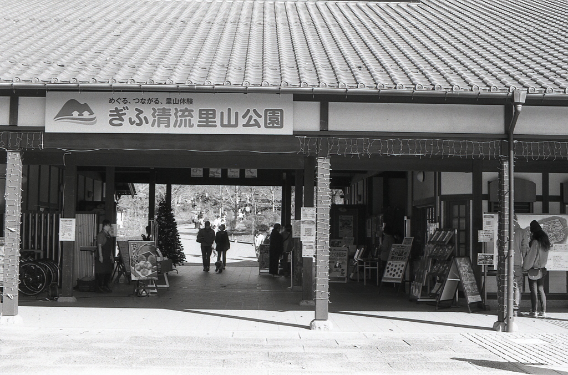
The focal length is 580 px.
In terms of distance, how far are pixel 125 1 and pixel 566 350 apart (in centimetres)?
1384

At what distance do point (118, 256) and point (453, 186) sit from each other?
8590 mm

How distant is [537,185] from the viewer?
1129 cm

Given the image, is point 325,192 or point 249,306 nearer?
point 325,192

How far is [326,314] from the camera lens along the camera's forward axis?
873cm

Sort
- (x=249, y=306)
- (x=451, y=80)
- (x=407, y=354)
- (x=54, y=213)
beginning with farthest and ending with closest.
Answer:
(x=54, y=213) > (x=249, y=306) > (x=451, y=80) > (x=407, y=354)

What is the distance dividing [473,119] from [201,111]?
13.7 ft

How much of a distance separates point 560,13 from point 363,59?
673cm

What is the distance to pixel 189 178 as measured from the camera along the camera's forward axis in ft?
57.4

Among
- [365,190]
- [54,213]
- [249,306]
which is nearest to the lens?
[249,306]

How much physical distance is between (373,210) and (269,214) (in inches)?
930

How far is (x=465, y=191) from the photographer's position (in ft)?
37.9

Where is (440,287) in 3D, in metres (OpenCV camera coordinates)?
(2.91, 1.86, 10.74)

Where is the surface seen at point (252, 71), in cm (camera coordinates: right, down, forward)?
(-49, -179, 894)

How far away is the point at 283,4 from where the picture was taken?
15.9m

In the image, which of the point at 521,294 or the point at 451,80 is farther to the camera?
the point at 521,294

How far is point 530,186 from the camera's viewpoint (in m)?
11.1

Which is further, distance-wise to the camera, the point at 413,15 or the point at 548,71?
the point at 413,15

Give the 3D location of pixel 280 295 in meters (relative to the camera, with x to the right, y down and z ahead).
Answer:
(-0.07, 2.32, 12.34)

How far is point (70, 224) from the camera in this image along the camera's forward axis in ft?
34.6

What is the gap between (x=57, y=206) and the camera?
1562 centimetres

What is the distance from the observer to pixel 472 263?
10.8 meters

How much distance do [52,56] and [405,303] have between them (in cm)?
797
